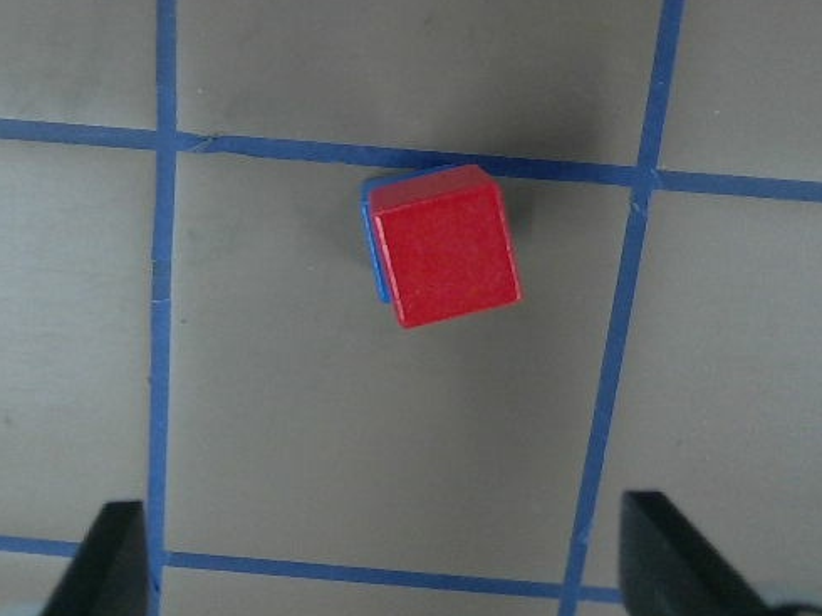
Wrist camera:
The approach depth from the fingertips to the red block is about 5.7 inches.
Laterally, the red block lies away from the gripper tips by 1.3 inches to the right.
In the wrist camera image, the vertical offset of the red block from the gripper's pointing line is 1.6 inches up.
